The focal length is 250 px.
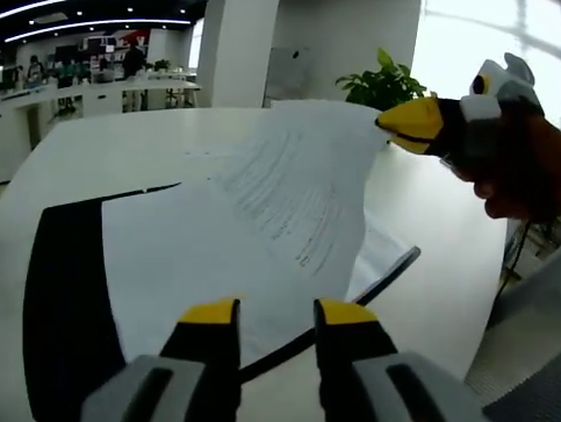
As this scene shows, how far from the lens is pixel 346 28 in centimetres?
238.1

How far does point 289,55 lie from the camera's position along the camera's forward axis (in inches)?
119.89

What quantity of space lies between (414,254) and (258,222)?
0.230 meters

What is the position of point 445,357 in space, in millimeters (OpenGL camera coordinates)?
(167, -155, -174)

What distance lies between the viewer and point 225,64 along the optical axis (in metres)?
2.413

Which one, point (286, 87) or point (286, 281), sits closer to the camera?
point (286, 281)

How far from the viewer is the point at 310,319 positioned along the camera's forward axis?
0.675ft

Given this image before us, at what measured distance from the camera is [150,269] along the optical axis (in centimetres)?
22.5

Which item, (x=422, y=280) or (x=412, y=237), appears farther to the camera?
(x=412, y=237)

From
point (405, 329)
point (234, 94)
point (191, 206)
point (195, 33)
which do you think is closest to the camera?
point (405, 329)

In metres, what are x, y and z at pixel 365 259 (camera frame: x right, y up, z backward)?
(0.102, -0.060, -0.279)

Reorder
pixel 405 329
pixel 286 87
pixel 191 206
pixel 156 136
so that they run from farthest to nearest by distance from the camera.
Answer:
pixel 286 87 → pixel 156 136 → pixel 191 206 → pixel 405 329

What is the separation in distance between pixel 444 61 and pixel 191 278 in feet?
8.985

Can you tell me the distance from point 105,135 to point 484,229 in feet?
3.349

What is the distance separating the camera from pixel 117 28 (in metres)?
4.113

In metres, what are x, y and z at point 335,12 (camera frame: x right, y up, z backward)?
(0.755, 2.640, -2.421)

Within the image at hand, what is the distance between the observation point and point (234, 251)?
0.267 m

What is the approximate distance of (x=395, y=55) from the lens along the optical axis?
6.778 feet

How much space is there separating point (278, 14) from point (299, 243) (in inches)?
171.60

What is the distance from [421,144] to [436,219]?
34.2 centimetres

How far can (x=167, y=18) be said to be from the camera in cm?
461.4

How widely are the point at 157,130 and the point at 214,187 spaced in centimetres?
41.7

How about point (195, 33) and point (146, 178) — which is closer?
point (146, 178)
